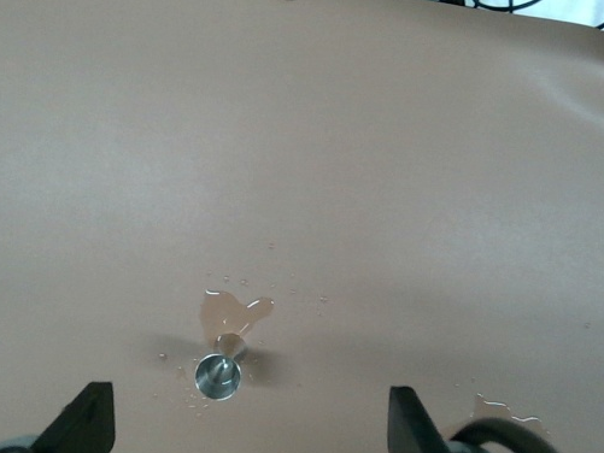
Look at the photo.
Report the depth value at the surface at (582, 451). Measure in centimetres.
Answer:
Close to 61.5 centimetres.
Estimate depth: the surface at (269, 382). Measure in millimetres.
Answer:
The surface at (269, 382) sits about 592 millimetres away.
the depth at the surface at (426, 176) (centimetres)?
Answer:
I'd say 60.7 centimetres.
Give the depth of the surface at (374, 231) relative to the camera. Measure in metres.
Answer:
Approximately 0.602 metres.
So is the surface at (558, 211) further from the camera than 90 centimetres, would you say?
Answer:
no
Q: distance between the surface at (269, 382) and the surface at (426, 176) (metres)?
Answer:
That's roughly 0.331 metres.
